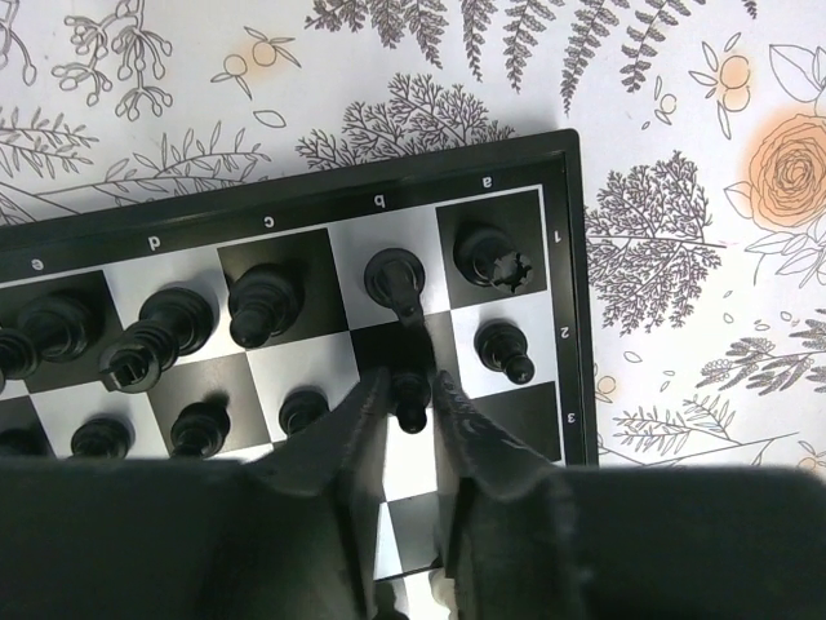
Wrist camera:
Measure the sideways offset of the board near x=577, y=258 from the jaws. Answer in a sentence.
It comes to 5.3 cm to the right.
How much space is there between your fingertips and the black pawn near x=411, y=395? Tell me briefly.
Approximately 0.5 cm.
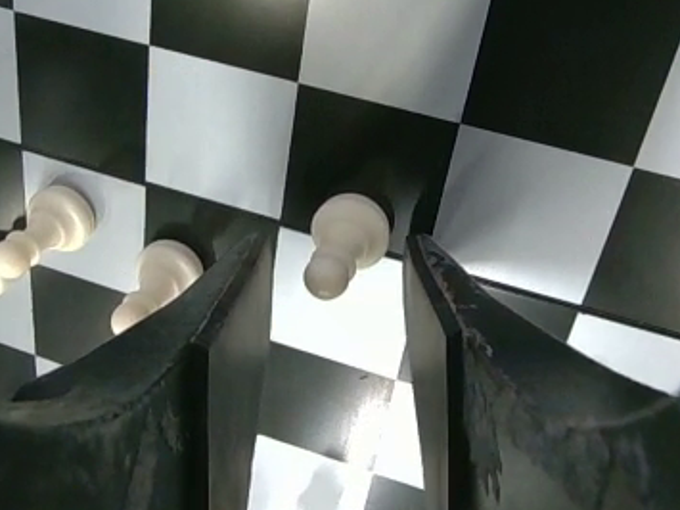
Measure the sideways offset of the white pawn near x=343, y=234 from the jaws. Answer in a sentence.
It comes to 0.2 cm to the right.
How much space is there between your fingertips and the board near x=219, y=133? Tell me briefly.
Approximately 3.4 cm.
